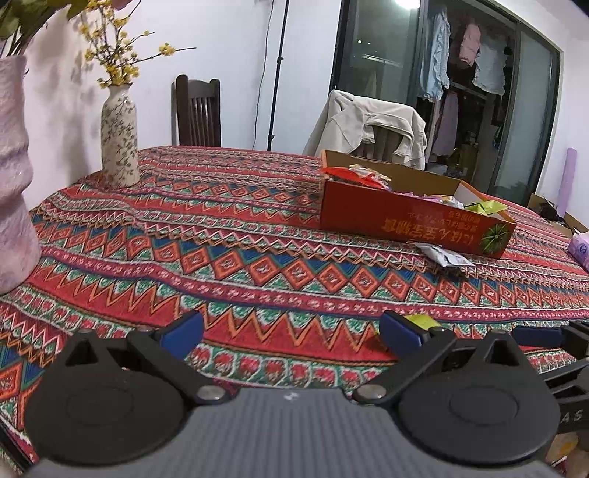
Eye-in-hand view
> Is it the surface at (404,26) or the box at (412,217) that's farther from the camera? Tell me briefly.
I'd go with the surface at (404,26).
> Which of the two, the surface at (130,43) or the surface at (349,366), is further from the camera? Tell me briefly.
The farther one is the surface at (130,43).
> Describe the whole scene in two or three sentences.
A long table covered with a red, zigzag-patterned cloth fills most of the view, with vases on the left and an open reddish-orange box of colourful items towards the back right. Behind it are chairs, one with a pale jacket draped over it, and an open wardrobe with hanging clothes. Black gripper parts with blue pads are in the foreground.
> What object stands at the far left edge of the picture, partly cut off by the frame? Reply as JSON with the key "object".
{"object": "pink vase"}
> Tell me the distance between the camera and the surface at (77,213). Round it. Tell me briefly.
It's 0.33 m away.
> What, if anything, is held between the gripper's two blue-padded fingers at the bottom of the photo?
Nothing is held between them.
